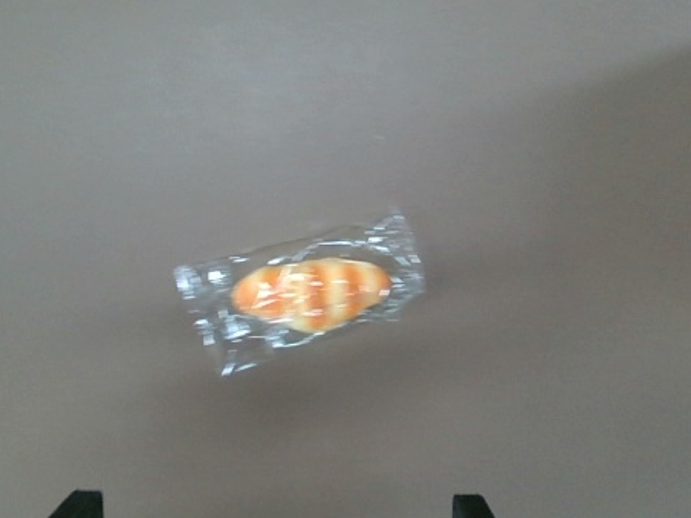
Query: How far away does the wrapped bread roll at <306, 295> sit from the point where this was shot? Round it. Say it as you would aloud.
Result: fifty-one centimetres
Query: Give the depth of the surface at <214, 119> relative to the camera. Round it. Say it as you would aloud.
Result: fifty centimetres
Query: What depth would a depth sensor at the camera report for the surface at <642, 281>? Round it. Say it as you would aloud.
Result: fifty-six centimetres
